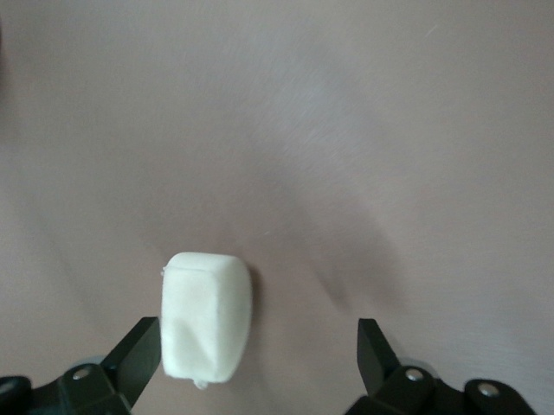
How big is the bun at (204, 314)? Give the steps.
Real size ≈ 6.0 cm
Opposite edges: (198, 381), (211, 254)
Size in pixels = √((211 - 198)² + (381 - 254)²) = 128 px
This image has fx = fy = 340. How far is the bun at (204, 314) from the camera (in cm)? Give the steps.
Depth = focal length · real size / size in pixels = 340 · 6.0 / 128 = 15.9 cm
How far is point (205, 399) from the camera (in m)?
0.196
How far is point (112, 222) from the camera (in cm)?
21.9
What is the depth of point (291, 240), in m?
0.185
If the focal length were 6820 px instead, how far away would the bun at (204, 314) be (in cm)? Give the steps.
Depth = focal length · real size / size in pixels = 6820 · 6.0 / 128 = 319.7 cm
